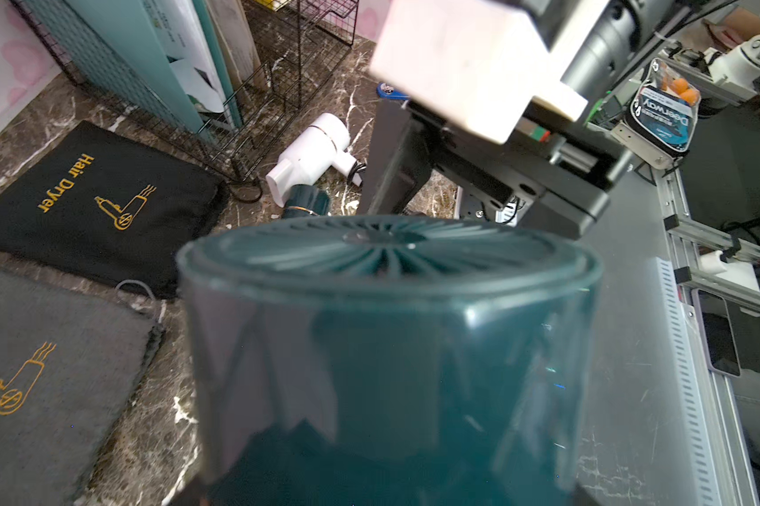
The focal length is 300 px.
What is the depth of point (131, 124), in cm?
48.4
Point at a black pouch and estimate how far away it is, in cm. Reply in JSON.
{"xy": [102, 211], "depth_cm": 41.8}
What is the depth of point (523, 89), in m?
0.07
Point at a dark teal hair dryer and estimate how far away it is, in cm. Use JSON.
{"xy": [395, 414], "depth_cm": 4.5}
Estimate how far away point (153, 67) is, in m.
0.35
